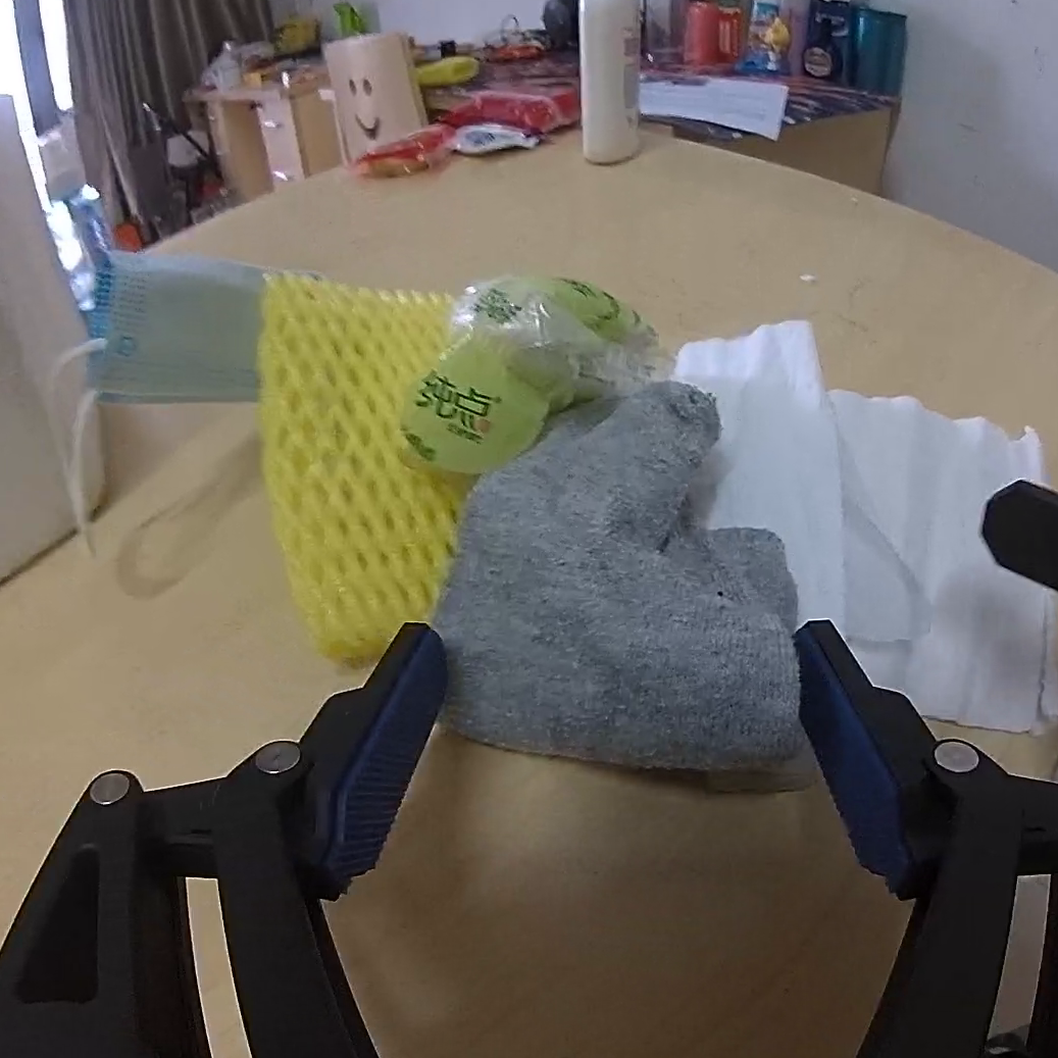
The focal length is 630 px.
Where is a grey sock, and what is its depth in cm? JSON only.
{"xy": [619, 603], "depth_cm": 10.8}
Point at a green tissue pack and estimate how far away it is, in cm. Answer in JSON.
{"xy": [529, 369], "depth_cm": 13.8}
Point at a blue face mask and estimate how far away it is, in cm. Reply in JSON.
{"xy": [172, 348], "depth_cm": 14.1}
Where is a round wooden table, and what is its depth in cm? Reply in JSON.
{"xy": [507, 910], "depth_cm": 9.8}
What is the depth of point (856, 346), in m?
0.239
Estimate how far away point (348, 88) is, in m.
0.865
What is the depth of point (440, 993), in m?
0.084
